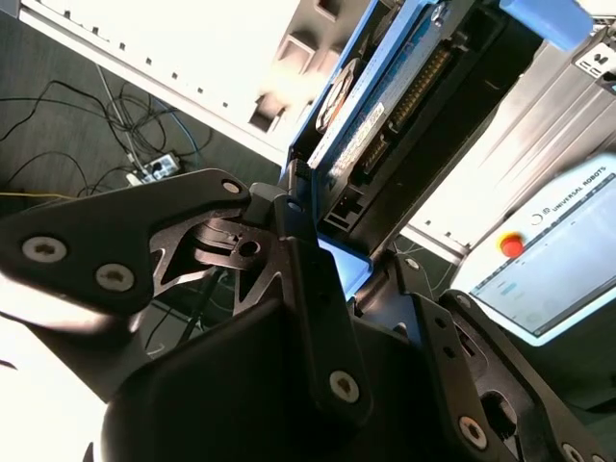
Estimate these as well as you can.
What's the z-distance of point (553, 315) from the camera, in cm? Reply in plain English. 62.8 cm, roughly.
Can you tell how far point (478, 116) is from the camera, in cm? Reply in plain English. 10.4 cm or so.
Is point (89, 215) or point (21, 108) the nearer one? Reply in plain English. Point (89, 215) is the nearer one.
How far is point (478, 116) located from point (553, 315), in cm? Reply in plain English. Estimated: 66.1 cm.
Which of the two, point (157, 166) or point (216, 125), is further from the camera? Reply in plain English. Probably point (157, 166).
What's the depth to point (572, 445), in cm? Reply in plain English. The camera is 8.5 cm from point (572, 445).
